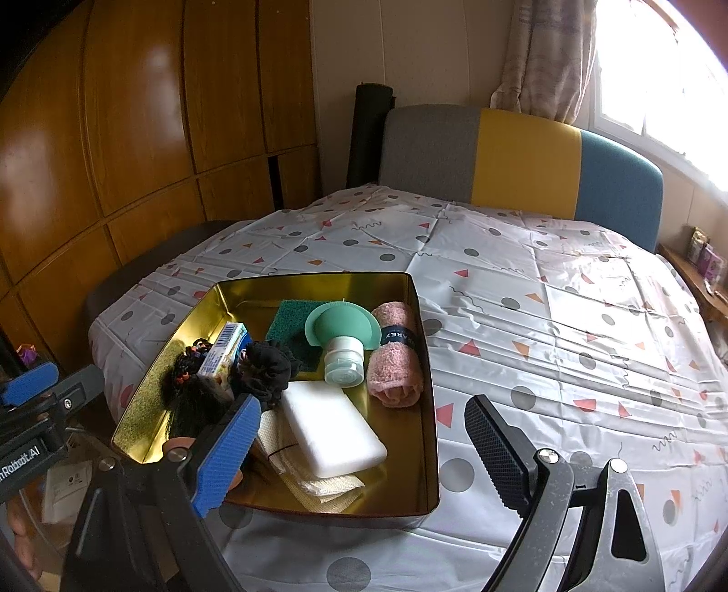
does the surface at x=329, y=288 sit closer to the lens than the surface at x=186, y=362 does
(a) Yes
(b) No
(b) No
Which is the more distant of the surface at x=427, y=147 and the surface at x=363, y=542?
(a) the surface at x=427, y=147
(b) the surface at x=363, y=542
(a) the surface at x=427, y=147
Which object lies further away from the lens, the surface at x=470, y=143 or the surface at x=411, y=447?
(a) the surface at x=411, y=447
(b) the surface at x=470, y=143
(b) the surface at x=470, y=143
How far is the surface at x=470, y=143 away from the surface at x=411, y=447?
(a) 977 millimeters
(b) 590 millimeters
(a) 977 millimeters
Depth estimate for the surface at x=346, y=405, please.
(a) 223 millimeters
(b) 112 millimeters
(a) 223 millimeters
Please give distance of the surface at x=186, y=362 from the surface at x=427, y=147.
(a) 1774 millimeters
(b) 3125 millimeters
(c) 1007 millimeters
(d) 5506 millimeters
(c) 1007 millimeters
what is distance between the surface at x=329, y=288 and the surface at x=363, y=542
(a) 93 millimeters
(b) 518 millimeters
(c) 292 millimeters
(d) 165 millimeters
(c) 292 millimeters
